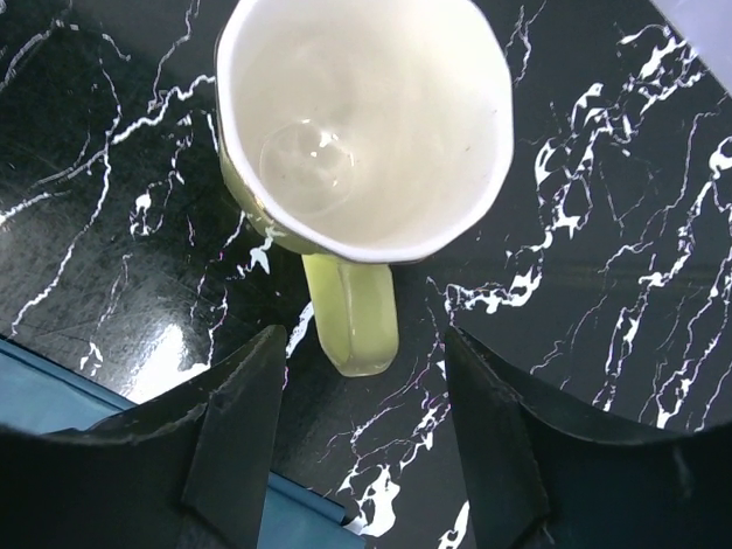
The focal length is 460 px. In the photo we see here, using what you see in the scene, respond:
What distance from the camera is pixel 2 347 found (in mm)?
190

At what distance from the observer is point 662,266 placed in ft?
1.001

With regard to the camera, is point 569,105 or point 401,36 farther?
point 569,105

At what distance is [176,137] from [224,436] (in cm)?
16.4

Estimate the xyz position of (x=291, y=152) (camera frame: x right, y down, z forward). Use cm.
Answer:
(-3.5, -5.7, 21.6)

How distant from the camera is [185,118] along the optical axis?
0.689ft

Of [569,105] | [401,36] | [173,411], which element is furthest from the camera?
[569,105]

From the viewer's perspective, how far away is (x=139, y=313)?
8.17 inches

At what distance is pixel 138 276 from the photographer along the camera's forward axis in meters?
0.207

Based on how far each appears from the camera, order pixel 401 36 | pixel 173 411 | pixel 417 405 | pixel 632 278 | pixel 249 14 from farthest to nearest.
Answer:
pixel 632 278
pixel 417 405
pixel 401 36
pixel 249 14
pixel 173 411

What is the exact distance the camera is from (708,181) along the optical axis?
31.5cm

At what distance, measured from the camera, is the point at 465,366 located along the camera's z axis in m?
0.120

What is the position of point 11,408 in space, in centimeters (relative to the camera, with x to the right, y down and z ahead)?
(-15.0, 5.6, 19.1)

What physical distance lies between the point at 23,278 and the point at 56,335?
0.090 feet

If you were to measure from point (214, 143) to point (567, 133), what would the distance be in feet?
0.672

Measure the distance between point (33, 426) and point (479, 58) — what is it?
226 millimetres

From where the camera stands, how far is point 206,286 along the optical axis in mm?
216

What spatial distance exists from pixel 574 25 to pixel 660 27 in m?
0.069

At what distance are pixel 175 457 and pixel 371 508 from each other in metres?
0.209

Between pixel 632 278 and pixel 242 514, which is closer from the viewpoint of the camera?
pixel 242 514

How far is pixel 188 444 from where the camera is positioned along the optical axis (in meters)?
0.071

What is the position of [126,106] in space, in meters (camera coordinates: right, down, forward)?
(-0.106, -0.074, 0.202)

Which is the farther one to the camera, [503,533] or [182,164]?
[182,164]
